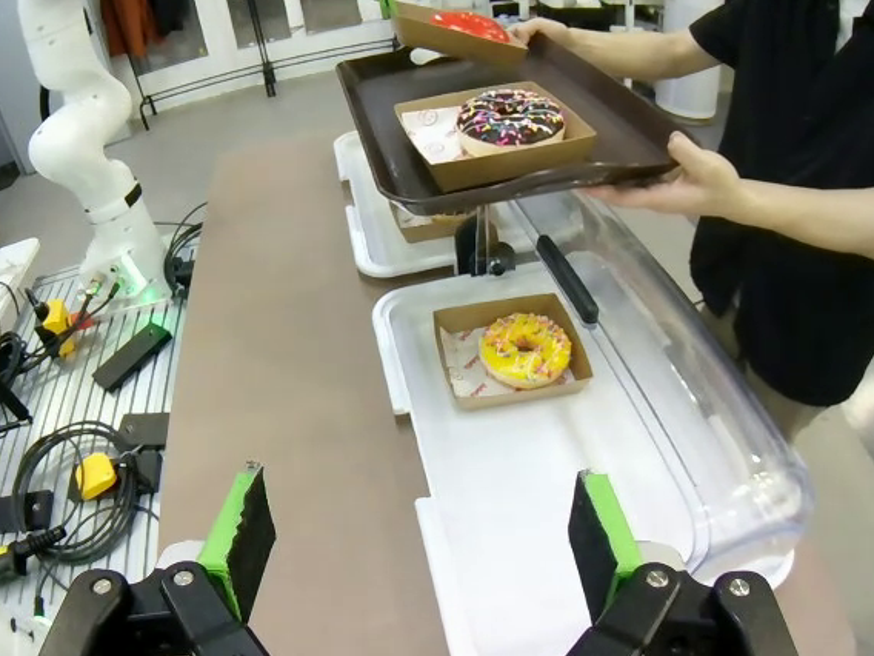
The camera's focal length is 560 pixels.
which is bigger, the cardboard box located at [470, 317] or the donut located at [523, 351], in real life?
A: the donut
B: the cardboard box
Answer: B
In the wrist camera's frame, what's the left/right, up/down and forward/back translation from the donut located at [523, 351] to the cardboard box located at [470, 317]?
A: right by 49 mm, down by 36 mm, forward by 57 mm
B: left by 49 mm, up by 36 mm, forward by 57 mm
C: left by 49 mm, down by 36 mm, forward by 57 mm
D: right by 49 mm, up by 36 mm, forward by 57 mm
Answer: B
